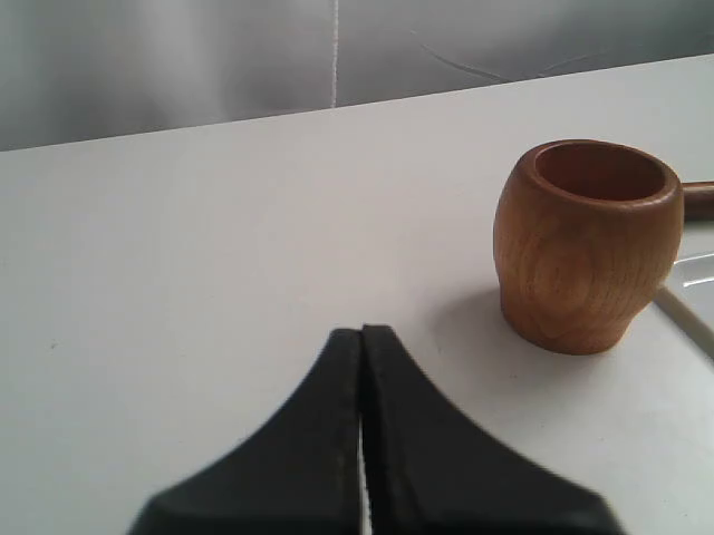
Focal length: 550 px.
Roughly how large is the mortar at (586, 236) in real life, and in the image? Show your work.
Physical span ≈ 12.6 cm
Opposite edges: (567, 354), (602, 142)
Span in pixels = √((602 − 567)² + (354 − 142)²) = 215 px
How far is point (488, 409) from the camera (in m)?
0.308
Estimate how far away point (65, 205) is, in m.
0.524
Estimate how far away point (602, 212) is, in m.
0.262
